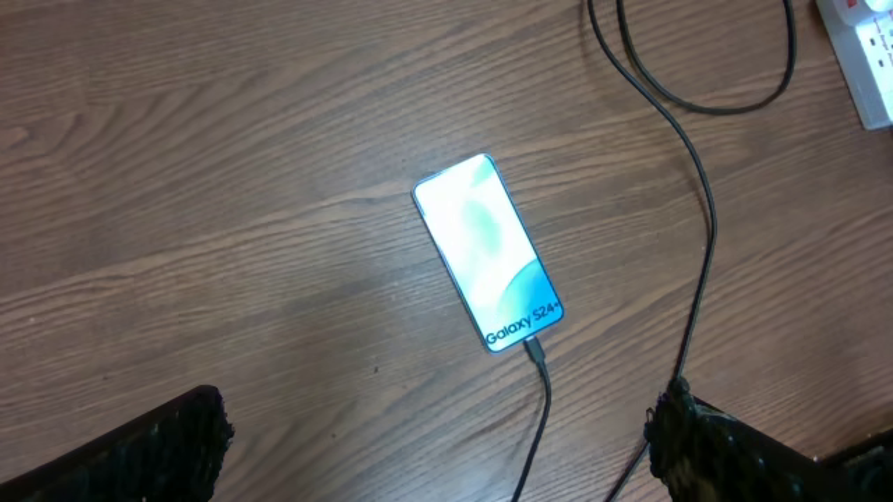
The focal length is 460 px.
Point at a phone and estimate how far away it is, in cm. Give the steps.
Position in the image: (463, 201)
Opposite edges: (448, 168), (528, 337)
Apparent size = √((528 − 448)² + (337 − 168)²) = 187 px
True size ≈ 15.8 cm
Distance = focal length × true size ÷ apparent size = 460 × 15.8 ÷ 187 = 38.9 cm
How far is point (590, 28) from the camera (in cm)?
42.1
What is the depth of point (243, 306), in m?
0.360
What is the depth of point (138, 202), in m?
0.354
